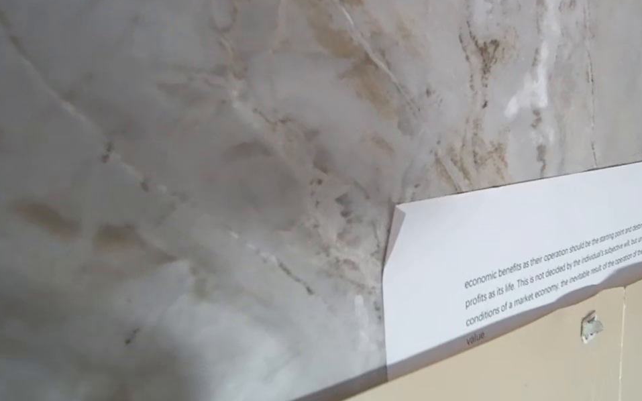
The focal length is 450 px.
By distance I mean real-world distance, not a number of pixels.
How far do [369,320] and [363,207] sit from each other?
0.103 ft

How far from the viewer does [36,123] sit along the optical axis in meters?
0.095

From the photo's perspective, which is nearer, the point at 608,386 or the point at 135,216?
the point at 135,216

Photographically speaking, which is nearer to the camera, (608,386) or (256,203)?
(256,203)

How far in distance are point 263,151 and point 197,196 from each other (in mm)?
18

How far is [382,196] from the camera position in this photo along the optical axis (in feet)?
0.429

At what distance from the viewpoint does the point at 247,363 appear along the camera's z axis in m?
0.116

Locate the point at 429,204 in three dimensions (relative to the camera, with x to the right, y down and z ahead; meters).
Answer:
(0.035, 0.002, 0.139)

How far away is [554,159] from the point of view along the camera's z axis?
6.56 inches

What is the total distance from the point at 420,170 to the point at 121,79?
8.0 cm

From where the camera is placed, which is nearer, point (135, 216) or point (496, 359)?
point (135, 216)

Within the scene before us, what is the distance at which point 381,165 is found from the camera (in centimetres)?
13.0

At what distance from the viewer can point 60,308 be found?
9.9 centimetres

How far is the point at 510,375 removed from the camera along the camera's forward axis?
15.9 centimetres

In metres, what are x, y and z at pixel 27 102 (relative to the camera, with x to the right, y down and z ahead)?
(-0.052, -0.017, 0.094)

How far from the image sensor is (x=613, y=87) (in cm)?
18.3

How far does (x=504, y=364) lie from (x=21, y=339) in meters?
0.140

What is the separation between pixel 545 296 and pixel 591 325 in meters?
0.036

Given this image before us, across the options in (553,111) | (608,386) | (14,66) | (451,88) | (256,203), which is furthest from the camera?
(608,386)

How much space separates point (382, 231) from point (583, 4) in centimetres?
12.8

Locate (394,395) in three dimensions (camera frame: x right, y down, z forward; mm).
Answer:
(23, 55, 136)

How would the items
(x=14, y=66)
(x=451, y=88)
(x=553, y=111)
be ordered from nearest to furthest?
(x=14, y=66), (x=451, y=88), (x=553, y=111)

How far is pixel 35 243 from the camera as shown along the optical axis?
0.097 metres
